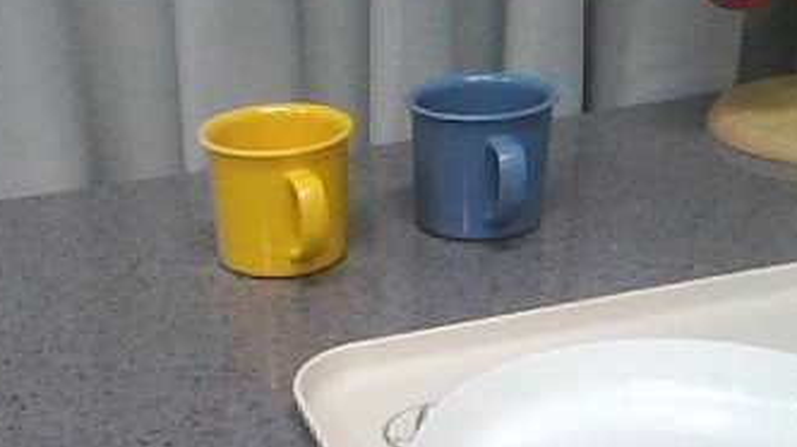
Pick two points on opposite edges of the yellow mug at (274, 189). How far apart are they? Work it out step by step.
Physical size ≈ 6.8 cm
Edge pixels: (212, 189), (346, 189)
Apparent size = 346 − 212 = 134 px
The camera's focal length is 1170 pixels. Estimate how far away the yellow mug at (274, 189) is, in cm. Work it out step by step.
Distance = focal length × physical size / apparent size = 1170 × 6.8 / 134 = 59.4 cm
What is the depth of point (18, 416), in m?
0.495
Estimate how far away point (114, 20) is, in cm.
71.1
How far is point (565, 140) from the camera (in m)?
0.752
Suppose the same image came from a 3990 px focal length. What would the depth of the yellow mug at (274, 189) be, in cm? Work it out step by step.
Distance = focal length × physical size / apparent size = 3990 × 6.8 / 134 = 202.5 cm
